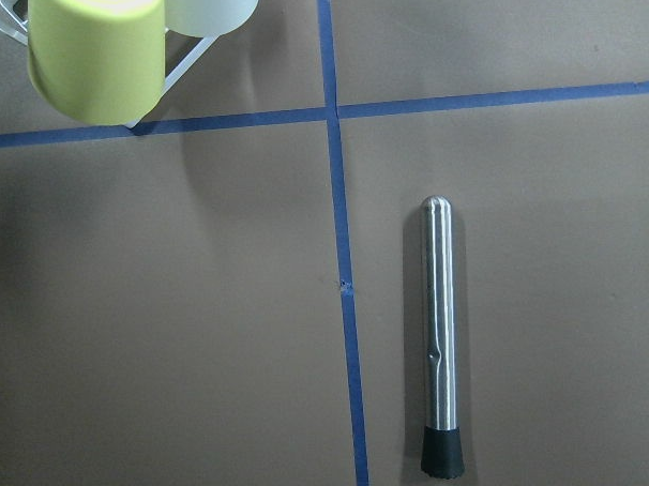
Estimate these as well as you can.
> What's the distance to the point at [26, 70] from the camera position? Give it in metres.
~0.376 metres.
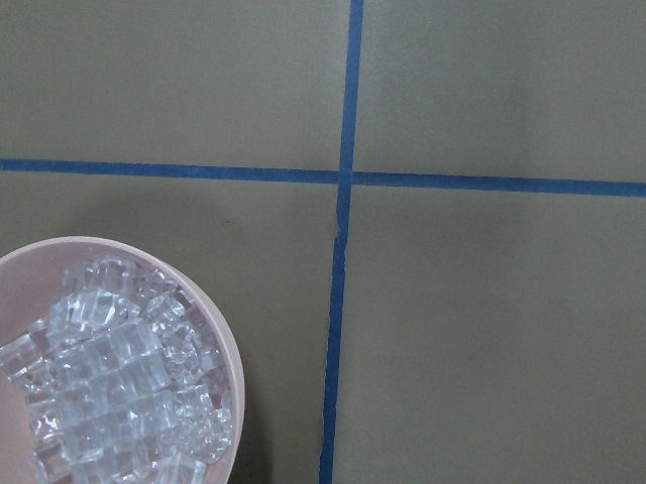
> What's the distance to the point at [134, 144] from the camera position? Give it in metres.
~0.380 metres.
